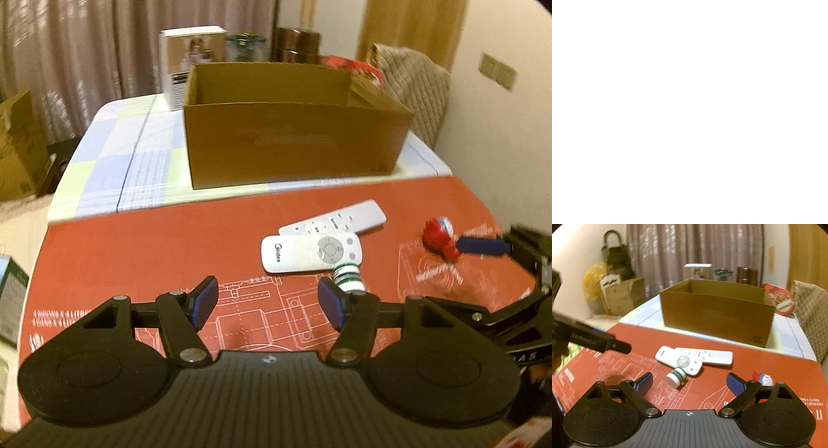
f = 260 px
the cardboard box at column 293, row 144 vs the red mat at column 139, row 262 nearer: The red mat
the spot at pixel column 395, row 96 vs the small white bottle at column 348, row 278 nearer: The small white bottle at column 348, row 278
the spot at pixel column 238, row 15 vs the spot at pixel column 152, row 154 nearer: The spot at pixel column 152, row 154
the spot at pixel column 159, row 68 vs the spot at pixel column 335, row 17 nearer: The spot at pixel column 335, row 17
the spot at pixel column 380, row 345 vs the spot at pixel column 352, row 164 nearer: The spot at pixel column 380, row 345
dist the cardboard box at column 293, row 144 to the small white bottle at column 348, row 278: 18.6 cm
Euclidean distance the spot at pixel column 395, row 96 to the red mat at column 139, row 262: 86.2 cm
